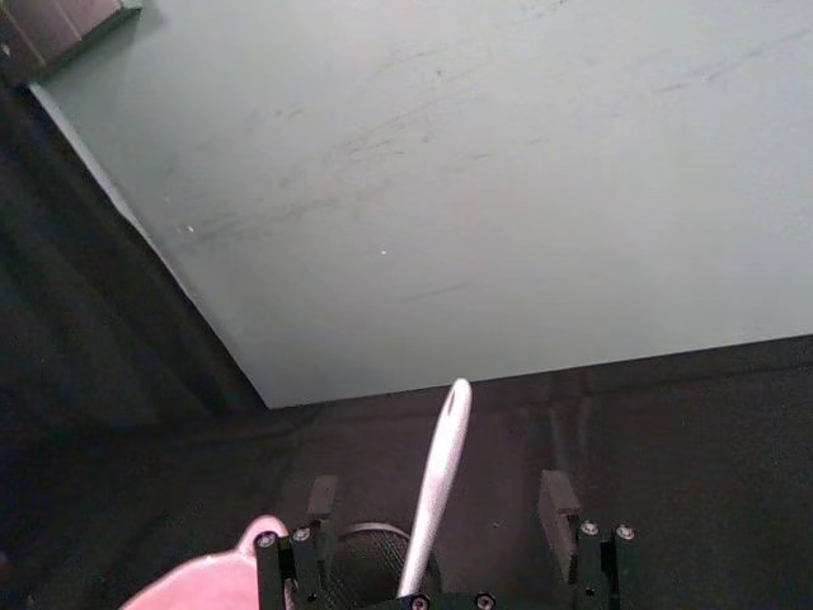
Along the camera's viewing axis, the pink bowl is 32.8 cm out.
